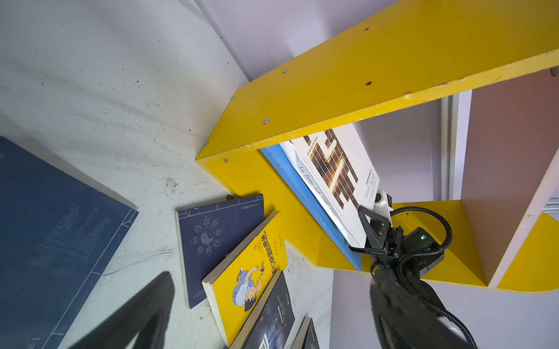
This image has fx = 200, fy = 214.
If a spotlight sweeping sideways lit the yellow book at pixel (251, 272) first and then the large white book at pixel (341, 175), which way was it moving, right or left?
Right.
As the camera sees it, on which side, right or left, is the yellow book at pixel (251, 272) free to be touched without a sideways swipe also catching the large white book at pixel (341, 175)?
Left.
